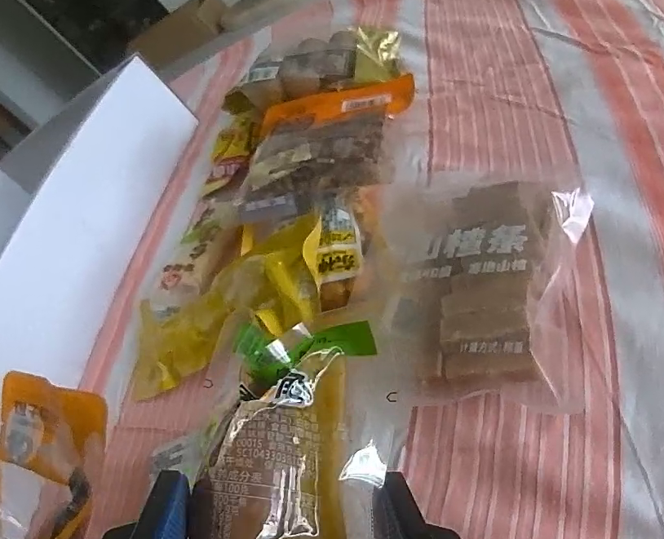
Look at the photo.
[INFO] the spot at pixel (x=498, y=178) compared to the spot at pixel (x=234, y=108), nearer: spot at pixel (x=498, y=178)
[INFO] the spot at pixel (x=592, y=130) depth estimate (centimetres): 23.2
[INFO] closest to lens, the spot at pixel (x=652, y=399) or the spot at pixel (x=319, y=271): spot at pixel (x=652, y=399)
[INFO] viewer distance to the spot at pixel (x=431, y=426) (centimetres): 18.3
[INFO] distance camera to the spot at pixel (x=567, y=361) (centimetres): 17.2
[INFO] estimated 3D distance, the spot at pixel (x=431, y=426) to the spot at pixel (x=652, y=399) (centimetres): 8.6
